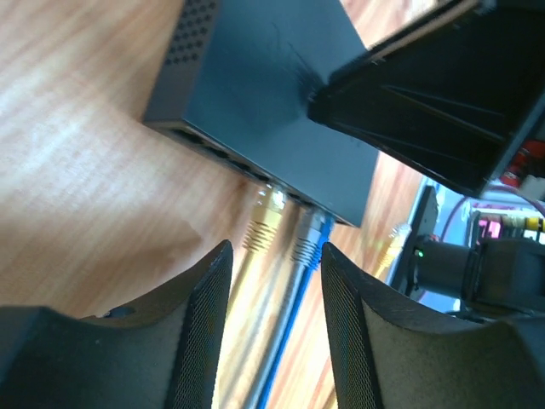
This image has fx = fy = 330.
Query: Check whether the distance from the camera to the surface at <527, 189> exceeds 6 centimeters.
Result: yes
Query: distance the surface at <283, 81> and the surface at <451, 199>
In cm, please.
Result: 48.8 centimeters
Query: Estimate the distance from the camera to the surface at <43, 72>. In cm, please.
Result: 9.5 centimeters
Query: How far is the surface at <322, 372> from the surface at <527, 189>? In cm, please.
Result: 22.0 centimeters
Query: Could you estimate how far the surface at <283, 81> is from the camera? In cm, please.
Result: 14.2 centimeters
